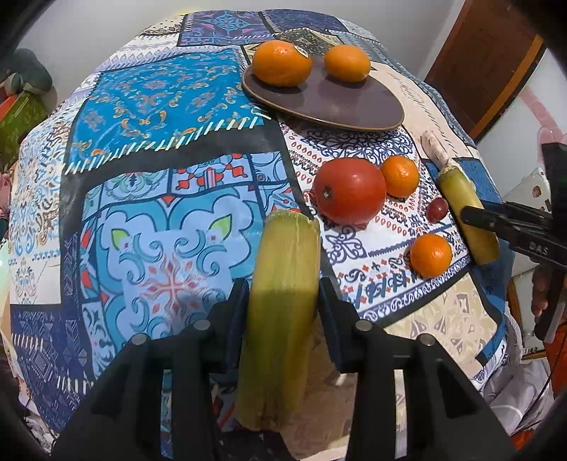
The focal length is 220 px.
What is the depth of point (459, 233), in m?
0.17
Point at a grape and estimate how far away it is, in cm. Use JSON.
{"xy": [438, 209], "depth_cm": 15.6}
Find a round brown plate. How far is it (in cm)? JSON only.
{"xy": [365, 106], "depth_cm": 22.0}
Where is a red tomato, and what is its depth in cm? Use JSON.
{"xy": [349, 188], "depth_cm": 12.5}
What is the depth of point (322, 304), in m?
0.10
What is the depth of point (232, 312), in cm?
8.8
